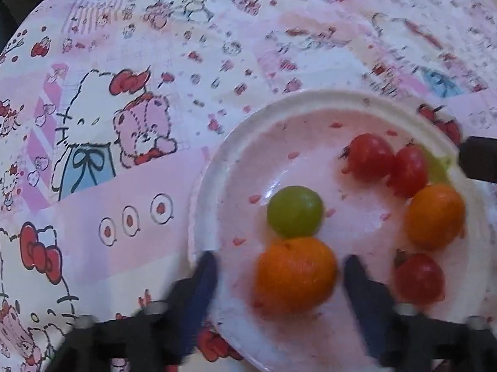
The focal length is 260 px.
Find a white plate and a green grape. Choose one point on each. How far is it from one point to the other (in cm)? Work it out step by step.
White plate: pixel (211, 192), depth: about 14.3 cm
Green grape: pixel (296, 211), depth: about 14.1 cm
Offset across the image: about 4.9 cm
Depth offset = 14.3 - 14.1 = 0.2 cm
Total distance = sqrt(offset across the image^2 + depth offset^2) = sqrt(4.9^2 + 0.2^2) = 4.9 cm
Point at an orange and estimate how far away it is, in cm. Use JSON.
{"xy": [296, 274], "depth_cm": 10.0}
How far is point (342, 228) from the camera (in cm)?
16.2
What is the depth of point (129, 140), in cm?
15.2
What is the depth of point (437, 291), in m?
0.130
